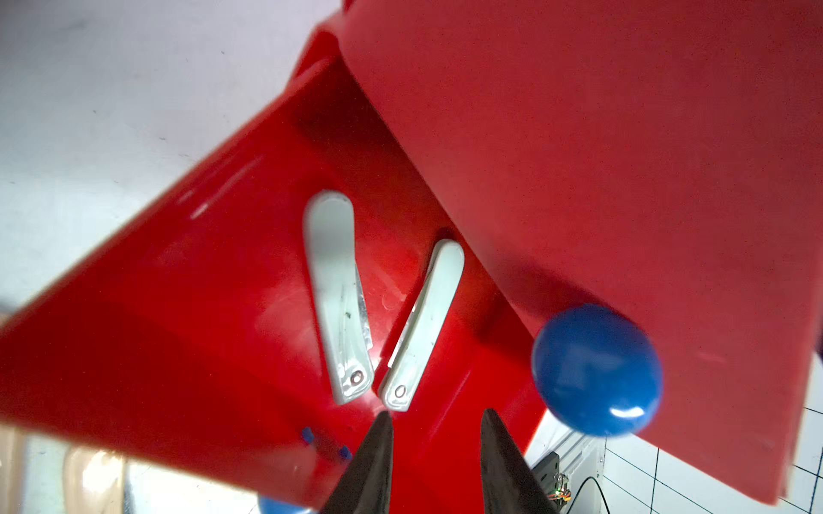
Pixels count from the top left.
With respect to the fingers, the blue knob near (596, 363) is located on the right.
